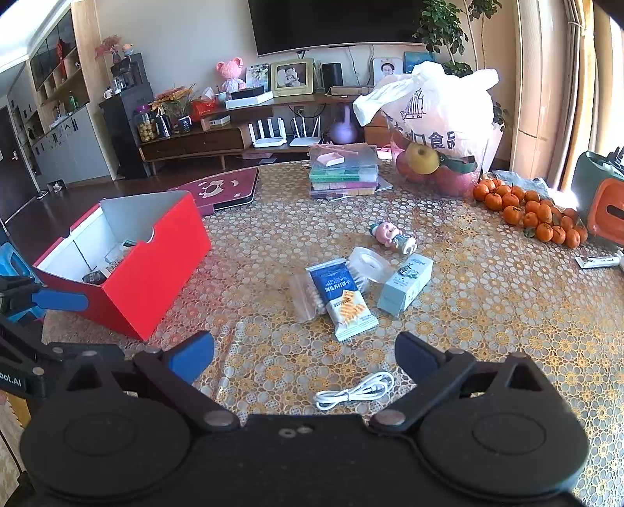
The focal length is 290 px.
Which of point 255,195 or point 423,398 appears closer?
point 423,398

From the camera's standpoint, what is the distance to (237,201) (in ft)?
1.867

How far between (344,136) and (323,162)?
4.121 ft

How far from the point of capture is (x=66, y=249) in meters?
0.422

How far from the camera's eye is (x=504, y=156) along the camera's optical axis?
4.593 ft

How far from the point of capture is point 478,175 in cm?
48.2

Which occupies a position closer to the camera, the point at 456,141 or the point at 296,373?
the point at 296,373

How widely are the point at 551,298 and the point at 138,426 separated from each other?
44.6 cm

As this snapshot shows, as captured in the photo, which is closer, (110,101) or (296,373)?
(296,373)

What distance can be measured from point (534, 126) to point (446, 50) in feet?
2.169

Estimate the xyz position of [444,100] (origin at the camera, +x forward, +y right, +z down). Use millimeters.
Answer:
(381, 227, -272)

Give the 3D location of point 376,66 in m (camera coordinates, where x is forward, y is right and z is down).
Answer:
(1.510, 0.453, -1.291)

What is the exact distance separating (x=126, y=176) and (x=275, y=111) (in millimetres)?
1787

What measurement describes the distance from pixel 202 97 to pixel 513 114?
2.165 m

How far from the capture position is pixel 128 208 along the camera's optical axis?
47.6 centimetres

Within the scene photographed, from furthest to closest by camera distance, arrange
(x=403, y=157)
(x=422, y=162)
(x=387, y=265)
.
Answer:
(x=403, y=157) → (x=422, y=162) → (x=387, y=265)

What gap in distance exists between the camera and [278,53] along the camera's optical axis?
1.622 m

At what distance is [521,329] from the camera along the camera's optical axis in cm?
27.3

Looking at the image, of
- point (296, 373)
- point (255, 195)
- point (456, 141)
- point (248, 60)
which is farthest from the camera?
point (248, 60)

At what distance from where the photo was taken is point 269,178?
2.189 feet

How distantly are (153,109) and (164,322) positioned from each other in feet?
8.045

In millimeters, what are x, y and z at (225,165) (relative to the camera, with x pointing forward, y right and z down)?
(2100, -626, -779)

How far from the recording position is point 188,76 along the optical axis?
1.924 meters
